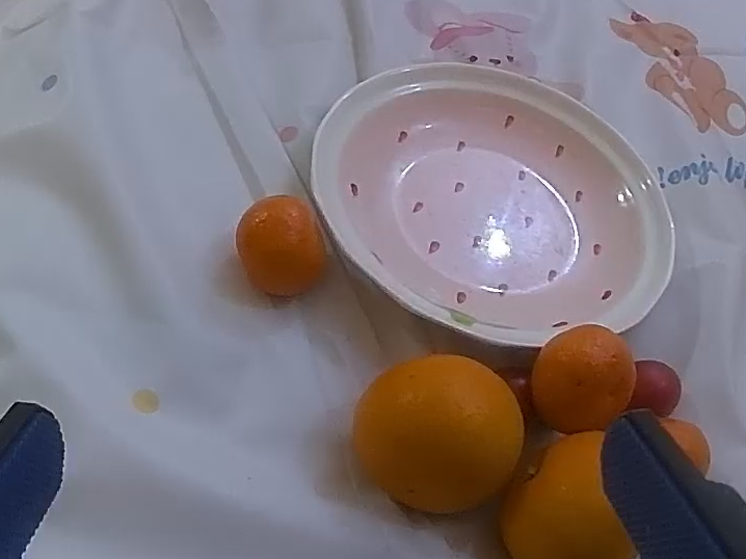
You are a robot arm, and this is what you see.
how wide would u say the large orange at (438, 423) is
(Unit: centimetres) Roughly is fine. Digits only.
Answer:
6
